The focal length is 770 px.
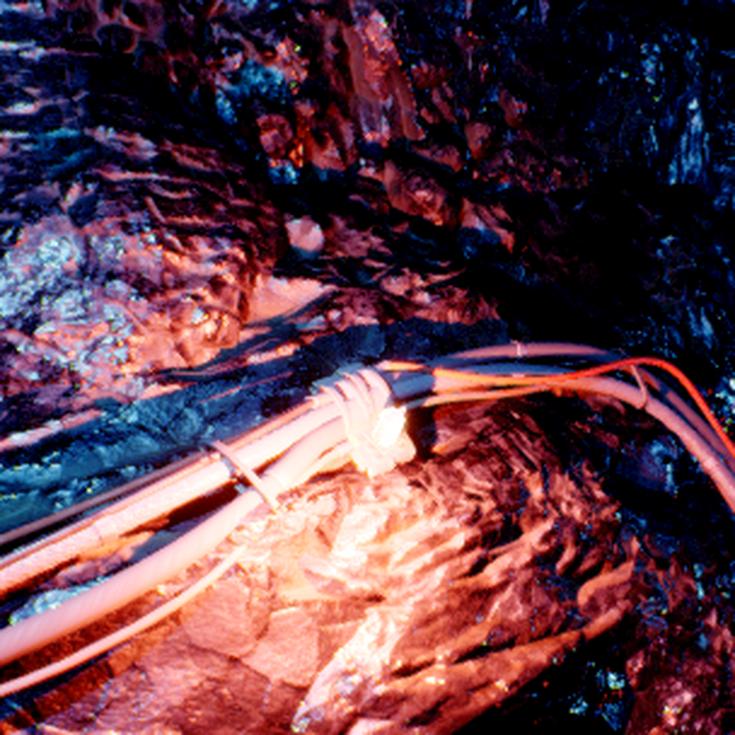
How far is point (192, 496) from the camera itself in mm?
2337

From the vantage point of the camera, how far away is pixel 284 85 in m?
3.32

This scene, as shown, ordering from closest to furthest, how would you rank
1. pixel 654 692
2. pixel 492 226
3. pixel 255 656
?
pixel 255 656, pixel 654 692, pixel 492 226

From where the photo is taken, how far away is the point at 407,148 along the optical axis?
11.8 ft

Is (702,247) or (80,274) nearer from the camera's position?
(80,274)

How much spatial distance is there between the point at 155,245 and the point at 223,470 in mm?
840

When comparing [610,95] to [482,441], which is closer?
[482,441]

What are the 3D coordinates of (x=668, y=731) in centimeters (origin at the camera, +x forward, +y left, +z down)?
(237, -99, 120)

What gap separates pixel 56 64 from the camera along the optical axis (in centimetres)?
287

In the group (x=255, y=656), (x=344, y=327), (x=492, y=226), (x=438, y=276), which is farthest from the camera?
(x=492, y=226)

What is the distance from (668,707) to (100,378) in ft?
7.03

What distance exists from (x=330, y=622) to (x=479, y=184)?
7.29ft

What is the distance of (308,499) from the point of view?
2.40 metres

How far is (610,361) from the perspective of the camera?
3.12 metres

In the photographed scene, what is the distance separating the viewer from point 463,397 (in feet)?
9.36

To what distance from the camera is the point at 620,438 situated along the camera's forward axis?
9.48 feet

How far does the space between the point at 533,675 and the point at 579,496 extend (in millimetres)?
655

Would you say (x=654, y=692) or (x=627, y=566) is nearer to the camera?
(x=654, y=692)

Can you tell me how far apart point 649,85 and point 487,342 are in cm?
168

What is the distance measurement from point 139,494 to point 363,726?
0.90m

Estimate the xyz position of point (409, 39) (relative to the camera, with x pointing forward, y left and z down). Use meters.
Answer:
(3.34, -0.21, -1.39)

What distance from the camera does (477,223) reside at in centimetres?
349

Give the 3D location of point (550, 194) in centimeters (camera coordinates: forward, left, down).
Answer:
(374, -92, -85)
